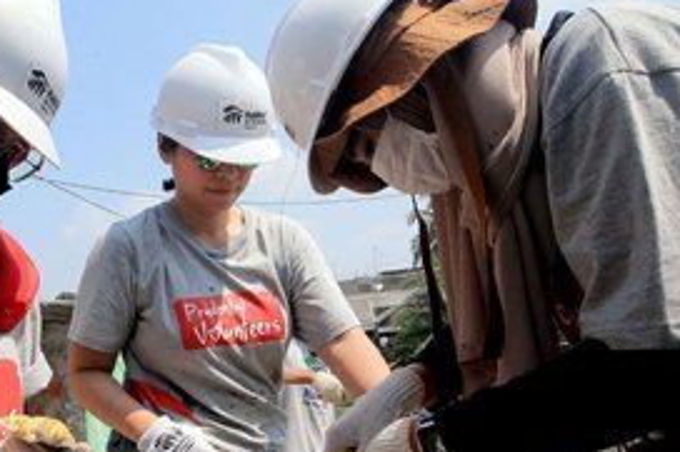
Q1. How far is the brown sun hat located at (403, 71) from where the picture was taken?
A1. 1063mm

